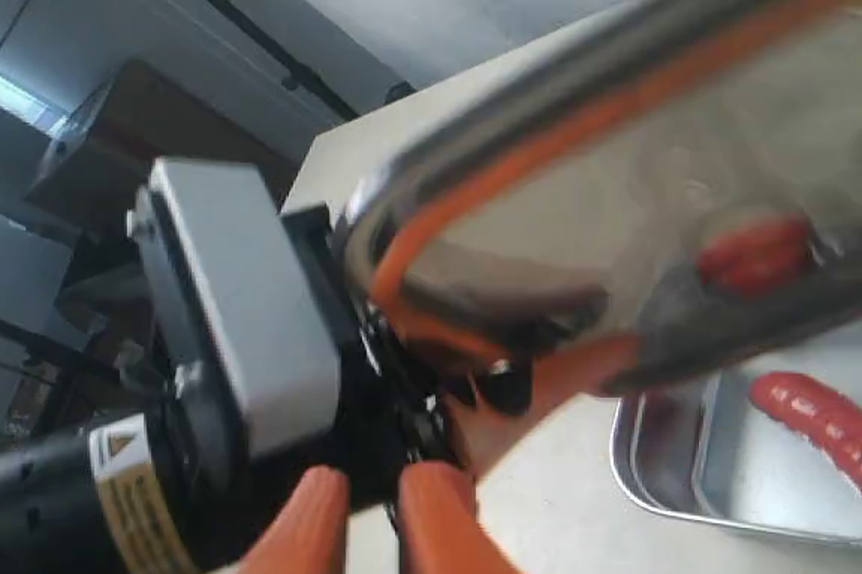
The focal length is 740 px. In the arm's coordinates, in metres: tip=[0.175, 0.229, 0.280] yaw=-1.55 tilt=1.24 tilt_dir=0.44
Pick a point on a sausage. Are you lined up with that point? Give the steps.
Sausage: at (799, 401)
Spot straight below the gripper: below the image
Error right in the image ≈ -0.005 m
Error up in the image ≈ 0.147 m
Image right, in the arm's axes = (cos(yaw), sin(yaw)) = (cos(-1.55), sin(-1.55)) = (0.021, -1.000)
Image up, in the arm's axes = (-sin(yaw), cos(yaw)) = (1.000, 0.021)
Move = error right · image right + error up · image up = -0.005 · (0.021, -1.000) + 0.147 · (1.000, 0.021) = (0.147, 0.008) m
Target = tip + move = (0.175, 0.229) + (0.147, 0.008) = (0.322, 0.237) m
Length of the move = √(0.147² + 0.008²) = 0.147 m
Lined up (within 0.02 m)? 0.147 ≥ 0.02, so no
